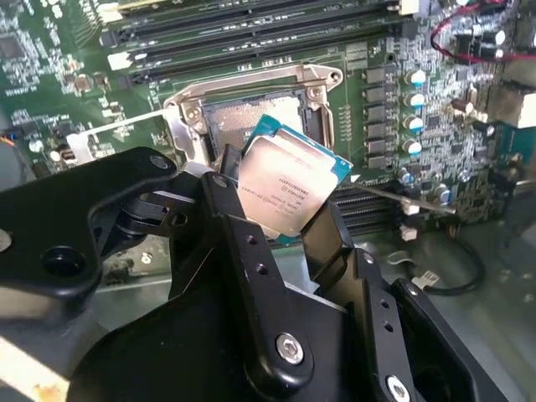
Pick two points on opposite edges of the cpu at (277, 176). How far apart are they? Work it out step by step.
True span ≈ 4.1 cm
Edge pixels: (243, 155), (322, 204)
Apparent span = √((322 − 243)² + (204 − 155)²) = 93 px
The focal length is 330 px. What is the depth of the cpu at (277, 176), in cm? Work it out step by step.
Depth = focal length × true span ÷ apparent span = 330 × 4.1 ÷ 93 = 14.5 cm
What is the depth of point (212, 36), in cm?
17.1
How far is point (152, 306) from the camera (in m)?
0.23
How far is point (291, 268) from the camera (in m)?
0.23
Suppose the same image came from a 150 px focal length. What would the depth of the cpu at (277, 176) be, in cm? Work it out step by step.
Depth = focal length × true span ÷ apparent span = 150 × 4.1 ÷ 93 = 6.6 cm
